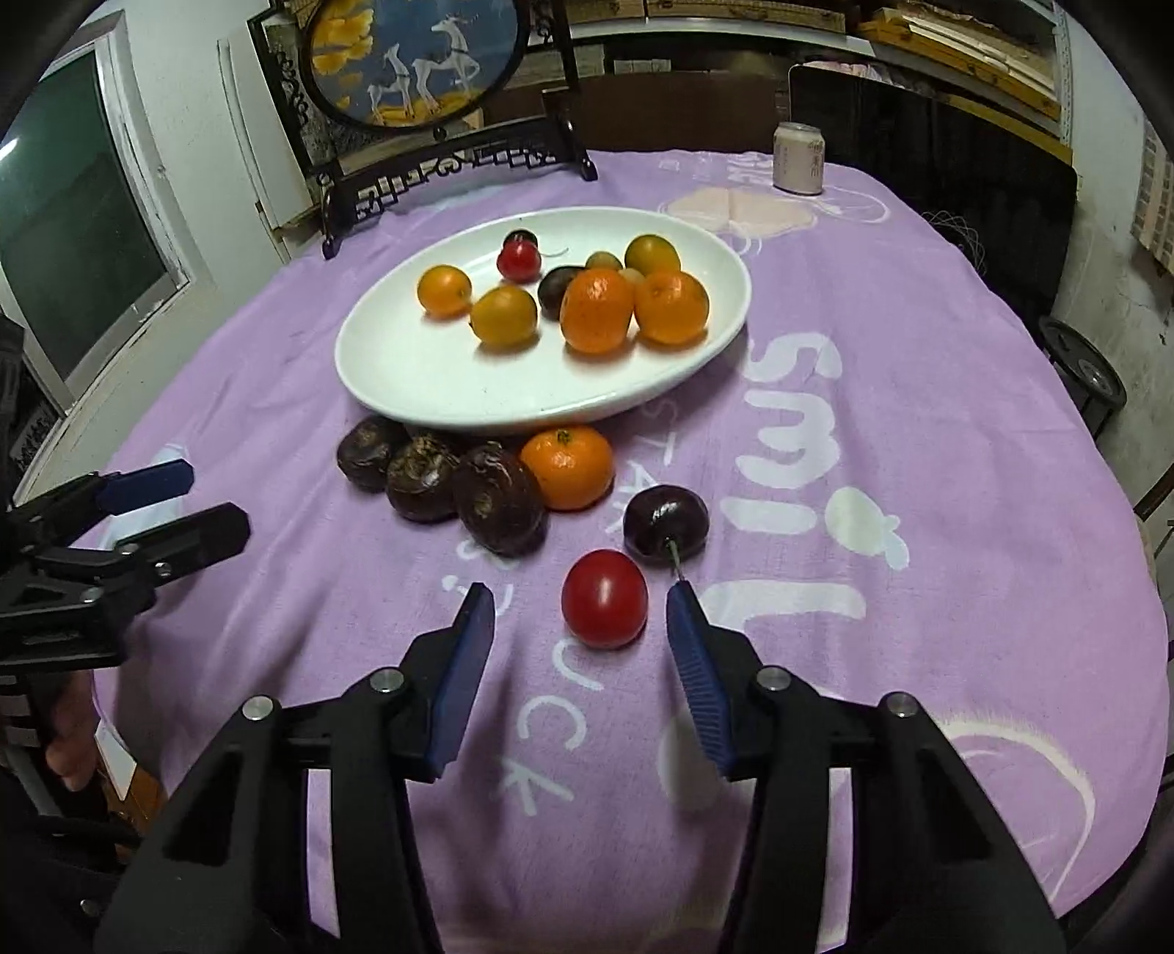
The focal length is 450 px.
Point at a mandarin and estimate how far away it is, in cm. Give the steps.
Position in the image: (566, 468)
Edge pixels: (553, 429), (595, 504)
Apparent size = sqrt((595 - 553)^2 + (504 - 429)^2) = 86 px
True size ≈ 3.4 cm
Distance from the camera = focal length * true size / apparent size = 450 * 3.4 / 86 = 17.8 cm
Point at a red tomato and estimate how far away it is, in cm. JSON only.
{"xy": [604, 598], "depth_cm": 13.7}
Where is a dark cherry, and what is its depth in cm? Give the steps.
Position in the image: (665, 522)
Edge pixels: (623, 526), (709, 526)
Apparent size = 709 - 623 = 86 px
True size ≈ 3.1 cm
Distance from the camera = focal length * true size / apparent size = 450 * 3.1 / 86 = 16.2 cm
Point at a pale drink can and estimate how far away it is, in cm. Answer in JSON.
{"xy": [799, 167], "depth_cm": 39.6}
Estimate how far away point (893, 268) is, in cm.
28.1
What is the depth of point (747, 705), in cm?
7.3
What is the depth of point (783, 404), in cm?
20.8
